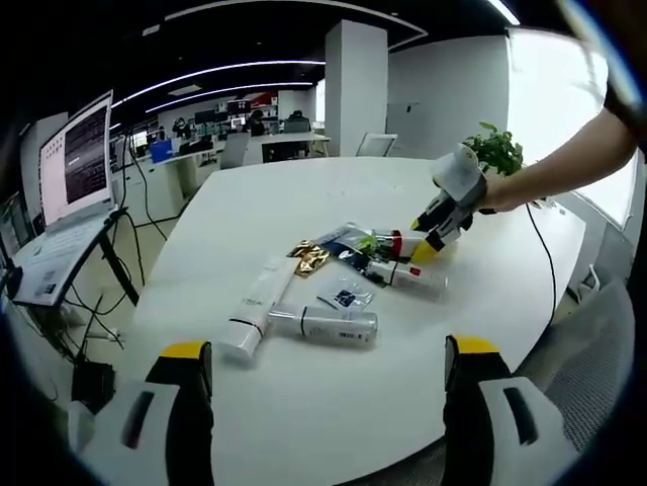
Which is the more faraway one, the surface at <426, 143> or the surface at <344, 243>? the surface at <426, 143>
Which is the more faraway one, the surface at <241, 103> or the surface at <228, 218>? the surface at <241, 103>
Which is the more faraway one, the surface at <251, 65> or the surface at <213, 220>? the surface at <251, 65>
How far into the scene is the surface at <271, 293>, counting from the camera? 0.267 m
